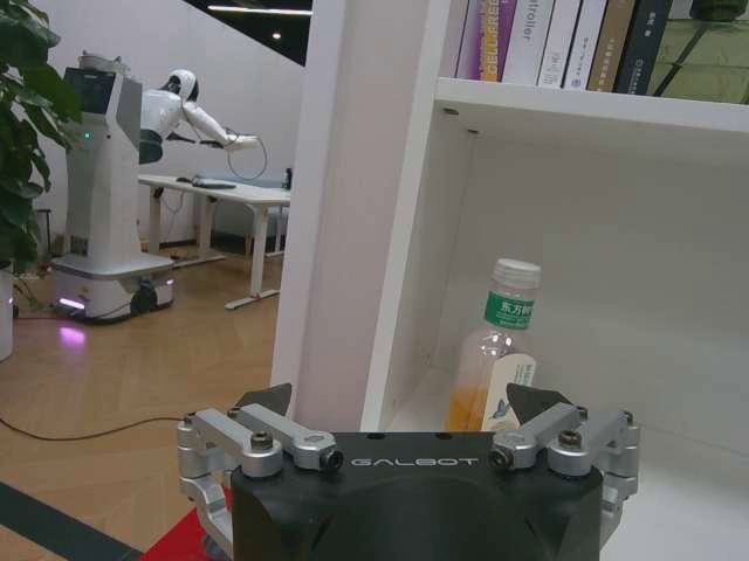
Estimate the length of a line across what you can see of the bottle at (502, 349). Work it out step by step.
True size ≈ 6.1 cm
Edges: (463, 340), (530, 356)
Size in the image = √((530 - 463)² + (356 - 340)²) = 69 px
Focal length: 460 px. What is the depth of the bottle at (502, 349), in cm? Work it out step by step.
Depth = focal length · true size / size in the image = 460 · 6.1 / 69 = 40.7 cm
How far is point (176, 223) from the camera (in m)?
4.163
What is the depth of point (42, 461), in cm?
142.7
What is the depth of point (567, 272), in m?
0.594
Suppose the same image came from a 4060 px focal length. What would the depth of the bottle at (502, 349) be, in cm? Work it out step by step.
Depth = focal length · true size / size in the image = 4060 · 6.1 / 69 = 358.9 cm
